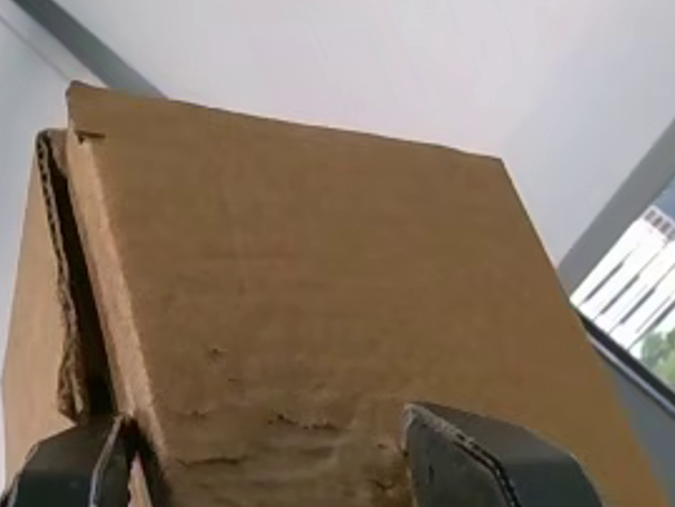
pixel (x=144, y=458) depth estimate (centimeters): 9.5
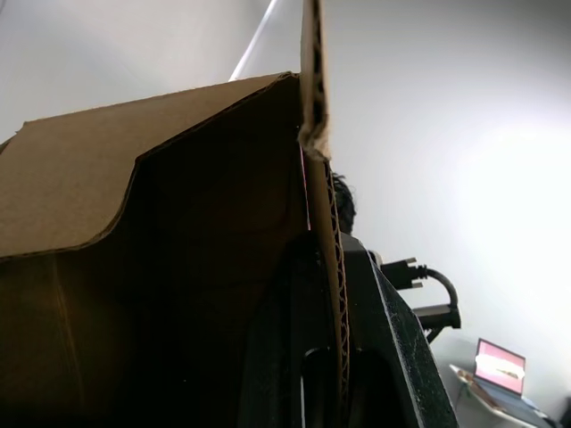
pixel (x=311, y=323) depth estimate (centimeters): 6.4
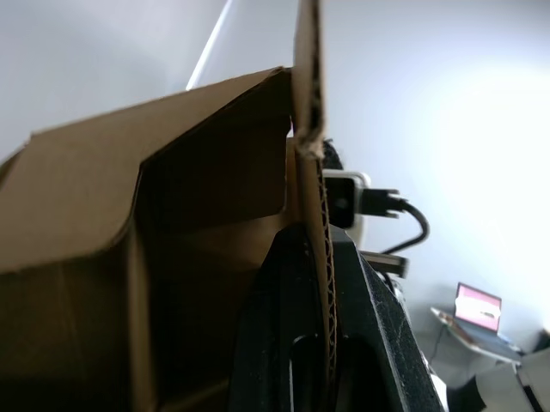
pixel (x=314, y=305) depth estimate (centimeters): 6.4
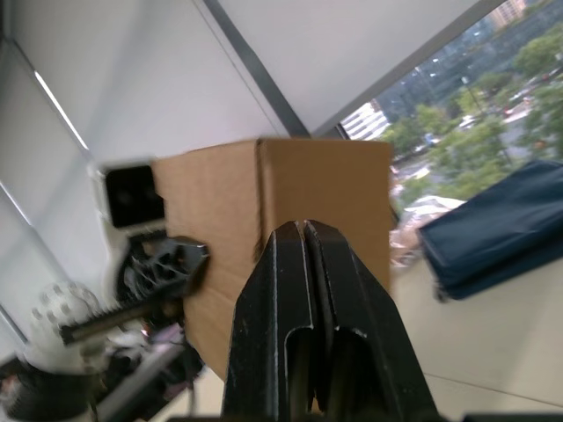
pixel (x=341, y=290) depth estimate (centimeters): 6.5
